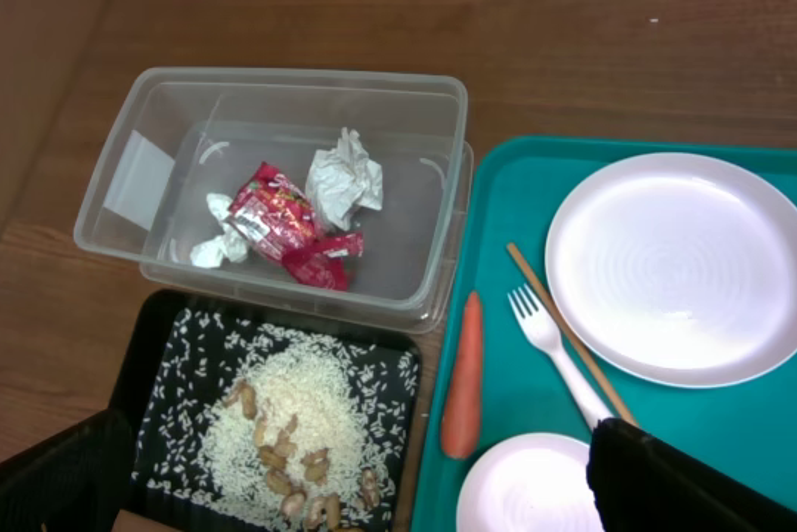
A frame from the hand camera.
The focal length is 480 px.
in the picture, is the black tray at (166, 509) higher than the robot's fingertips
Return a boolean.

False.

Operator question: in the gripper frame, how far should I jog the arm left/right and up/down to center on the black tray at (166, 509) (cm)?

Aligning the claw with the black tray at (166, 509) in the gripper's frame takes 17.4 centimeters to the left and 30.3 centimeters down.

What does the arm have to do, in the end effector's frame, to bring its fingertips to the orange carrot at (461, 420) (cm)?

The gripper should go 7.4 centimeters to the right, 18.9 centimeters down and 20.2 centimeters forward.

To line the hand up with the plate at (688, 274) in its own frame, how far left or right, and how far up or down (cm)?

The in-plane displacement from the gripper axis to the plate at (688, 274) amounts to 25.4 centimeters to the right and 9.6 centimeters down.

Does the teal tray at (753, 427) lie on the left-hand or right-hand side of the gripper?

Looks like right.

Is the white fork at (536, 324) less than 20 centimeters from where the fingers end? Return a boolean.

false

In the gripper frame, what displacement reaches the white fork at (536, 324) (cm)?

The fingertips will meet the white fork at (536, 324) after a gripper-frame move of 13.9 centimeters to the right, 13.8 centimeters down and 25.5 centimeters forward.

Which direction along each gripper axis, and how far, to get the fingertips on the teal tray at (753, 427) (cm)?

In the end effector's frame, the offset from the fingertips to the teal tray at (753, 427) is 27.4 centimeters to the right, 17.5 centimeters down and 18.0 centimeters forward.

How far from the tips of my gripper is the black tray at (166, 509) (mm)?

Something like 409 millimeters.

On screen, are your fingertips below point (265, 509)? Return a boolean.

False.

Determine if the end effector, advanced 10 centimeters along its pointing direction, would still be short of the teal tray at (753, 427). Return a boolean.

true

